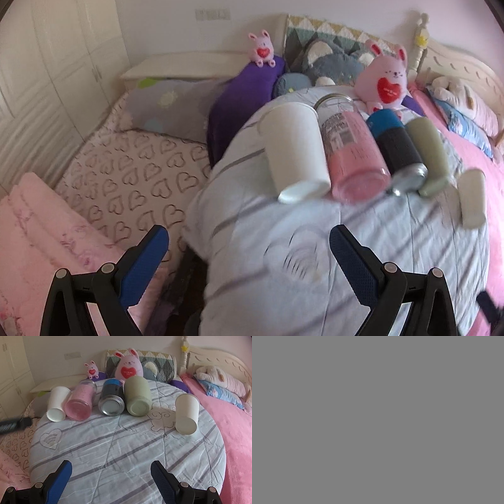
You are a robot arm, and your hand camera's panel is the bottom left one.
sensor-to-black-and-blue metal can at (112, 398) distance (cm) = 24.6
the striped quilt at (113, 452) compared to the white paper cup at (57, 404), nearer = striped quilt
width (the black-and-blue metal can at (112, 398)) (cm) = 5.8
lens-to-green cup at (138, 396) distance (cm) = 24.0
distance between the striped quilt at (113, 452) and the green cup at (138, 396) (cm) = 13.3
